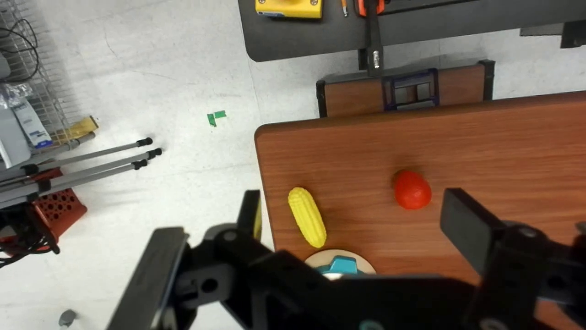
(1) Find the distance between point <342, 265> and the camera. I need it in meters. Answer in JSON.
Solution: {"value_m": 0.428}
(2) is point <172, 97> closer than 2 m to the camera
Answer in JSON.
Solution: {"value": true}
(3) What's the distance from my viewpoint to point <543, 276> (meters)? Answer in JSON.
Solution: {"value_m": 0.088}
